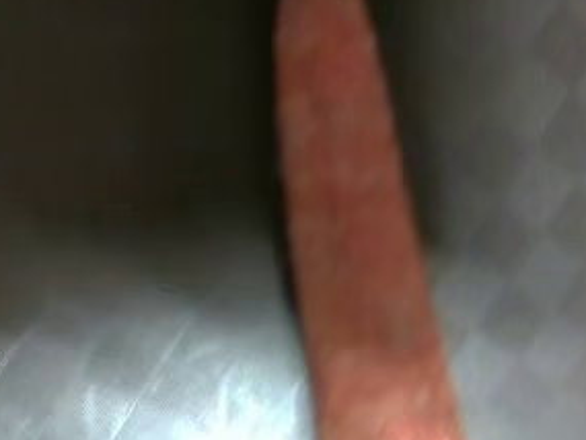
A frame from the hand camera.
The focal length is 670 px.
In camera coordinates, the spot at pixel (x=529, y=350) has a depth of 14.0cm.
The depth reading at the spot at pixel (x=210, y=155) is 12.5cm.
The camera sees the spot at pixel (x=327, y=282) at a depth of 11.1cm.
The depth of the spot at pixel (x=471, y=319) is 13.7cm.
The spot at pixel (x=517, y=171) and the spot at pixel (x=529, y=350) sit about 3.8cm from each other.
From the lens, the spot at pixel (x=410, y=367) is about 11.2cm away.
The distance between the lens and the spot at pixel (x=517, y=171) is 13.4cm.
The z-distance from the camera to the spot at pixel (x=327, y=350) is 11.3cm.
